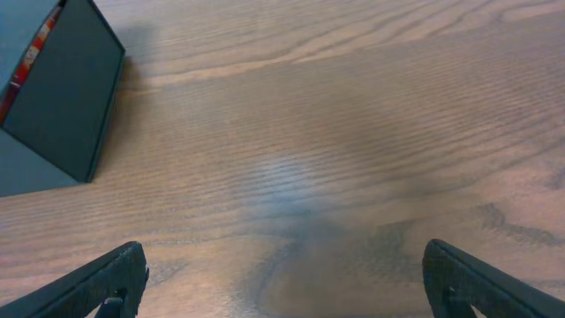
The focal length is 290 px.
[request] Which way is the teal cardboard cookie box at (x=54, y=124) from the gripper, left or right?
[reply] left
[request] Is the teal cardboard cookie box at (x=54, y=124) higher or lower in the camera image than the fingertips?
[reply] higher
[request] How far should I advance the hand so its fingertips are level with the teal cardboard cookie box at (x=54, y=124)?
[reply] 131 mm
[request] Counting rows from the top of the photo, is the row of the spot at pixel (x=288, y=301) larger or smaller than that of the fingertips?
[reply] larger
